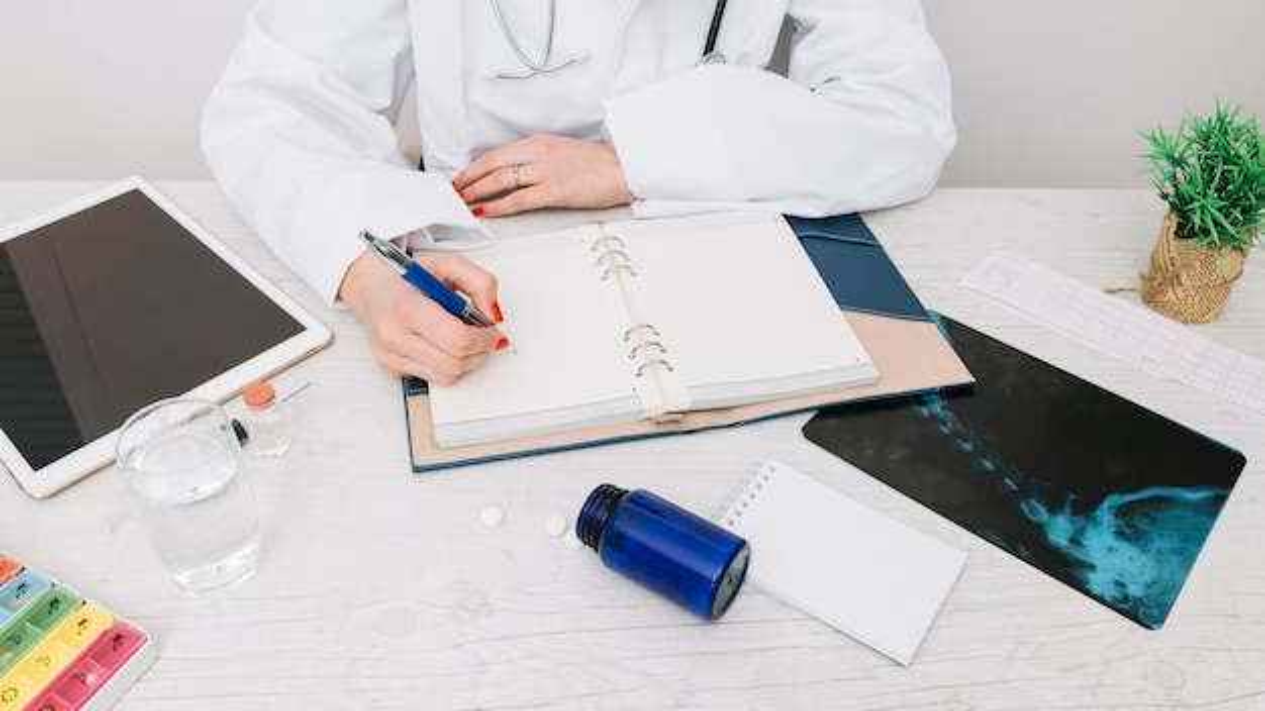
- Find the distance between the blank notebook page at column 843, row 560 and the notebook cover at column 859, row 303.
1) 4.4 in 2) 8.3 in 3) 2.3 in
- 2) 8.3 in
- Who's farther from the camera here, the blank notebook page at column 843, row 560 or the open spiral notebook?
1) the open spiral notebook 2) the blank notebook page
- 1) the open spiral notebook
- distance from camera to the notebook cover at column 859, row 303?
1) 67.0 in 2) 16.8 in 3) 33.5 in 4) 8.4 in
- 3) 33.5 in
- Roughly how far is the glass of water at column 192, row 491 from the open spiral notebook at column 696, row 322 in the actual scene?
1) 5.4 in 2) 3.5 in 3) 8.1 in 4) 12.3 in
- 4) 12.3 in
